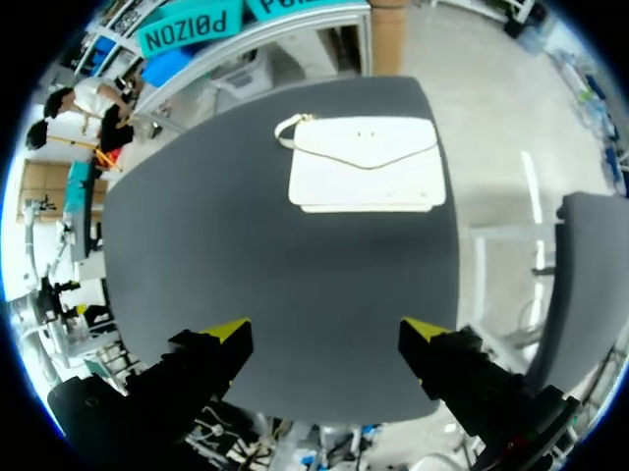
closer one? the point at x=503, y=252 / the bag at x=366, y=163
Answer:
bag at x=366, y=163
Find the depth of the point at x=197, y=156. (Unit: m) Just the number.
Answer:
0.365
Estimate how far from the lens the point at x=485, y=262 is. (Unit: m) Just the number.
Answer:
0.859
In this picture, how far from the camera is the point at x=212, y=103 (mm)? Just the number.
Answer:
1160
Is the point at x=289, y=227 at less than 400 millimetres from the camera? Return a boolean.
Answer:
True
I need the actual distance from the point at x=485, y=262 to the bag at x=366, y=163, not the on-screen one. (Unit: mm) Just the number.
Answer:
1026
